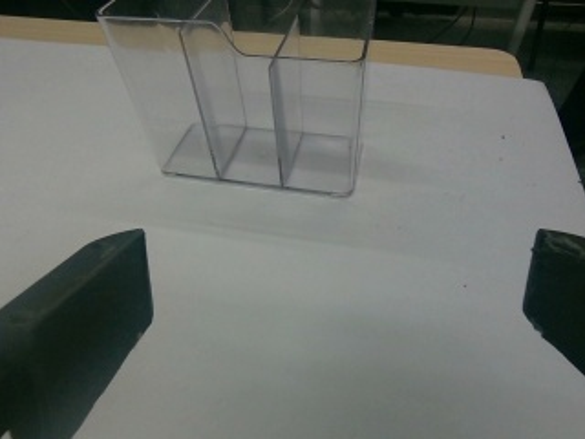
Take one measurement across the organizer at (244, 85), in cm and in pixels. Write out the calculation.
True span: about 12.6 cm
Edges: (132, 97), (362, 97)
Span in pixels = 362 - 132 = 230 px
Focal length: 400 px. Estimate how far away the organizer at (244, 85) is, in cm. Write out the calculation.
Distance = focal length * true span / span in pixels = 400 * 12.6 / 230 = 21.9 cm
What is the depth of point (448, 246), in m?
0.215
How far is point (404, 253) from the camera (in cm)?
21.3
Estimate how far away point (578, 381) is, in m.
0.166
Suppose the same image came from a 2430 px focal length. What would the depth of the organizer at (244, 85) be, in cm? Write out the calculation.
Distance = focal length * true span / span in pixels = 2430 * 12.6 / 230 = 133.1 cm
